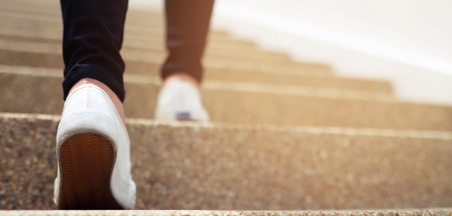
<question>Estimate how far from the lens the white sneaker at pixel (x=93, y=153) is. Roughly is fine. Say it as you would aloud.</question>
<answer>sixty-eight centimetres</answer>
<question>Estimate how far from the lens the brown rubber sole at pixel (x=87, y=173) is. Roughly is fine. Say it as you would aloud.</question>
<answer>seventy centimetres</answer>
<question>What's the depth of the surface at (x=172, y=148) in this frame? Roughly is fine. Say it as you would aloud.</question>
<answer>ninety-nine centimetres</answer>
<question>What's the camera depth reading for the surface at (x=94, y=73)? Roughly is fine. Say it as you would aloud.</question>
<answer>seventy-four centimetres</answer>
